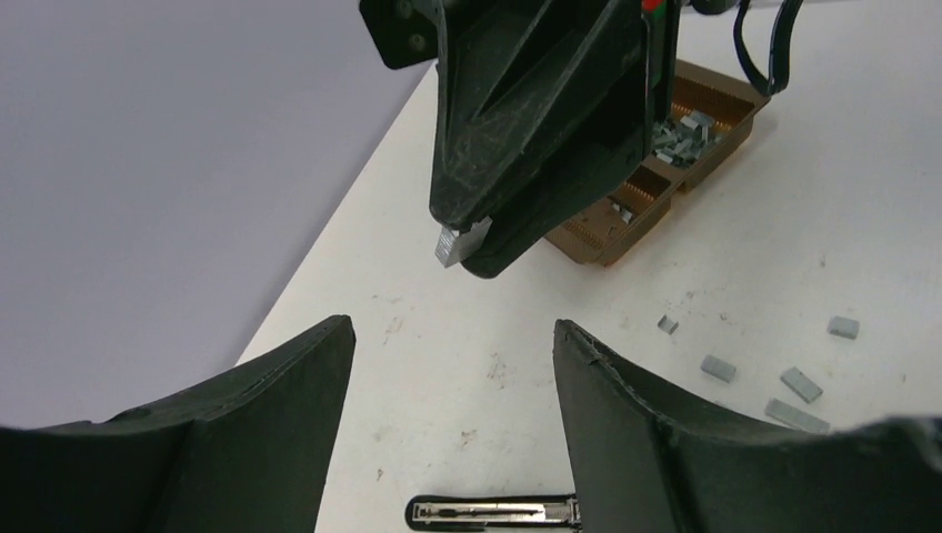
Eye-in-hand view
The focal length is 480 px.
to reach the brown tray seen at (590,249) do the jaws go right? Return a boolean.
Answer:
true
The brown tray — depth? Answer in a sentence.
Answer:
The depth of the brown tray is 43.1 centimeters.
